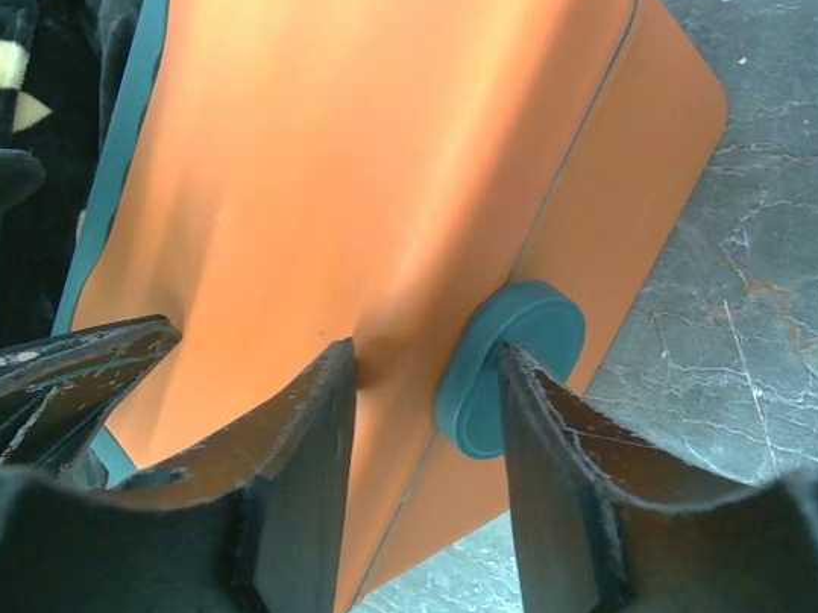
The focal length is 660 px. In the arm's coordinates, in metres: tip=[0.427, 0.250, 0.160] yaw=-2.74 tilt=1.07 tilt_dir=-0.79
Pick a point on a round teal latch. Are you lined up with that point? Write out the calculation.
Round teal latch: at (528, 316)
Going straight down, the gripper lands at: (433, 353)
Gap right in the picture: about 0.017 m
Gap up in the picture: about 0.008 m
Picture right, in the arm's axes = (cos(yaw), sin(yaw)) = (cos(-2.74), sin(-2.74)) = (-0.920, -0.391)
Picture up, in the arm's axes = (-sin(yaw), cos(yaw)) = (0.391, -0.920)
Move = gap right * picture right + gap up * picture up = 0.017 * (-0.920, -0.391) + 0.008 * (0.391, -0.920) = (-0.013, -0.014) m
Target = tip + move = (0.427, 0.250) + (-0.013, -0.014) = (0.414, 0.236) m
Length of the move = sqrt((-0.013)^2 + (-0.014)^2) = 0.019 m
Lined up (within 0.02 m)? 0.019 < 0.02, so yes
